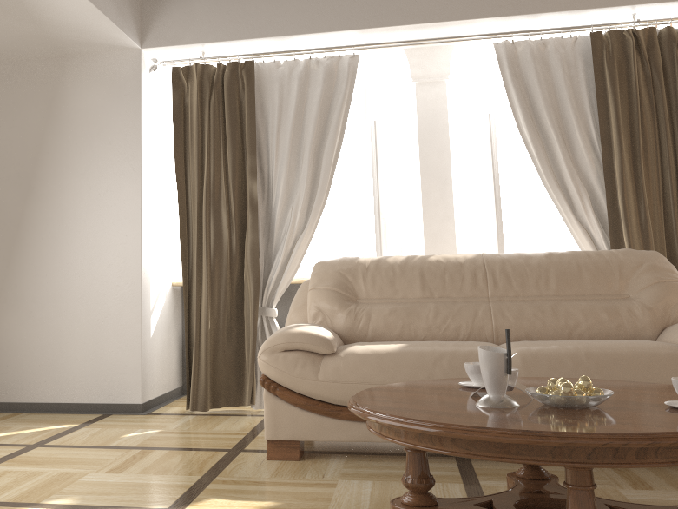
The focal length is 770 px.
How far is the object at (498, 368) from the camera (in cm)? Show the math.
Edges: (507, 329), (516, 407)
True size ≈ 22.1 cm
Size in the image = sqrt((516 - 507)^2 + (407 - 329)^2) = 79 px
Depth = focal length * true size / size in the image = 770 * 22.1 / 79 = 215.4 cm
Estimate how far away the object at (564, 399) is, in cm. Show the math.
Edges: (525, 390), (613, 393)
True size ≈ 24.4 cm
Size in the image = sqrt((613 - 525)^2 + (393 - 390)^2) = 88 px
Depth = focal length * true size / size in the image = 770 * 24.4 / 88 = 213.5 cm
